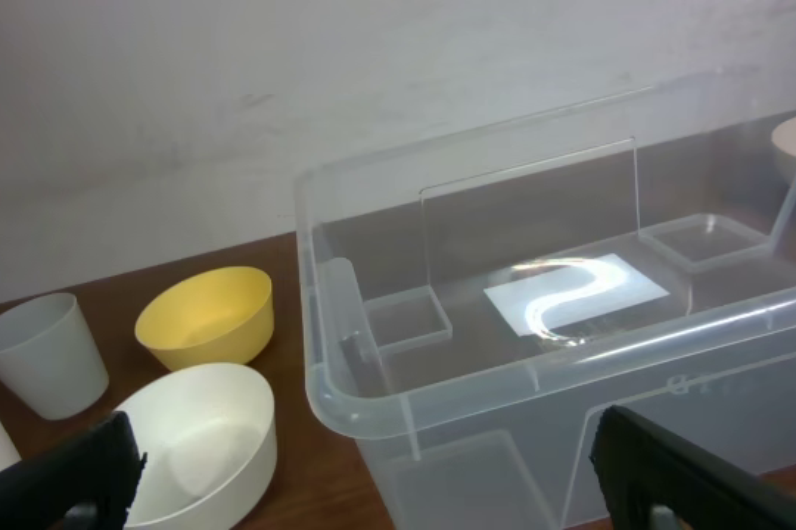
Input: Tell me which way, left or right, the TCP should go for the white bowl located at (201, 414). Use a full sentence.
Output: The white bowl located at (201, 414) lies to the gripper's left.
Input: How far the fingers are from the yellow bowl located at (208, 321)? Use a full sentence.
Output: Measured at the fingertips, my distance to the yellow bowl located at (208, 321) is 383 millimetres.
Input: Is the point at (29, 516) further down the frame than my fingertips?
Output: Yes.
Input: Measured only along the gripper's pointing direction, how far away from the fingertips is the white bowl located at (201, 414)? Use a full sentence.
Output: To be level with the white bowl located at (201, 414), the gripper must still advance 187 millimetres.
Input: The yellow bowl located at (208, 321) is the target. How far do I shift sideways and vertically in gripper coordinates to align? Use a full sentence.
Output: To line the gripper up with the yellow bowl located at (208, 321) in its own frame, it should move 153 millimetres to the left and 171 millimetres down.
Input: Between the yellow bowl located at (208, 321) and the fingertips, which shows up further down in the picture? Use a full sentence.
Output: In the picture, the fingertips appear further down.
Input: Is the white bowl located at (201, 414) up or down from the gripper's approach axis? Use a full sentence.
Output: For pointing at the white bowl located at (201, 414), the required vertical shift in the tool frame is down.
